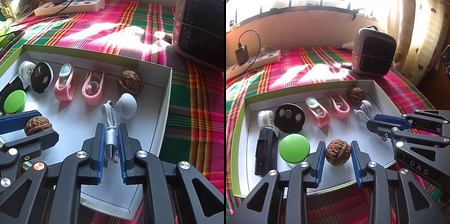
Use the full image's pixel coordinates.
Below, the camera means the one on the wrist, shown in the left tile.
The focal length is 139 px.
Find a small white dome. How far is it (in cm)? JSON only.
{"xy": [128, 105], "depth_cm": 13.2}
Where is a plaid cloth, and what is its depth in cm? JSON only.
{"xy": [212, 111], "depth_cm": 14.3}
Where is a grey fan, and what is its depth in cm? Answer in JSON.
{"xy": [212, 23], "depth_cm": 12.9}
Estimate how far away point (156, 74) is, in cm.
15.3
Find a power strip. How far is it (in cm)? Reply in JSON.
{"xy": [70, 6], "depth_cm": 34.7}
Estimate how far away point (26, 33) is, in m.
0.311
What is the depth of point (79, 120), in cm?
14.9
